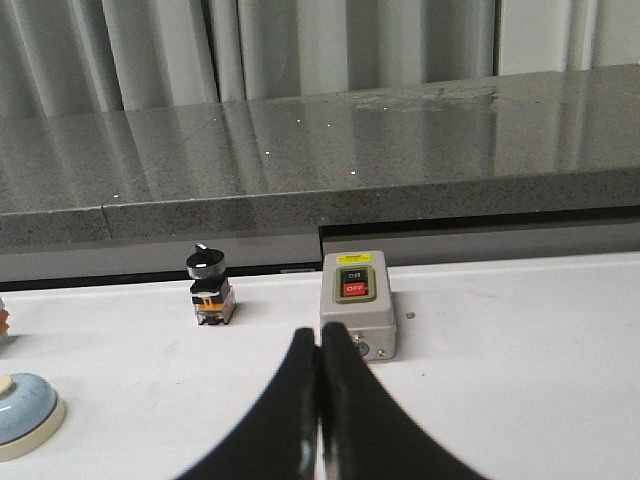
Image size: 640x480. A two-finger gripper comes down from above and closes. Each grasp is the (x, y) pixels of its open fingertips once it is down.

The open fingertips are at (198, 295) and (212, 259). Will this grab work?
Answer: Yes

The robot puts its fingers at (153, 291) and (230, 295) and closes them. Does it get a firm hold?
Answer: No

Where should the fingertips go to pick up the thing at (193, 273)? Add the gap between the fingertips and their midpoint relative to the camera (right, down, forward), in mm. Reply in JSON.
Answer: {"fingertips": [[178, 284], [239, 269]], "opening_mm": 55, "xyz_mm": [-98, 44, 452]}

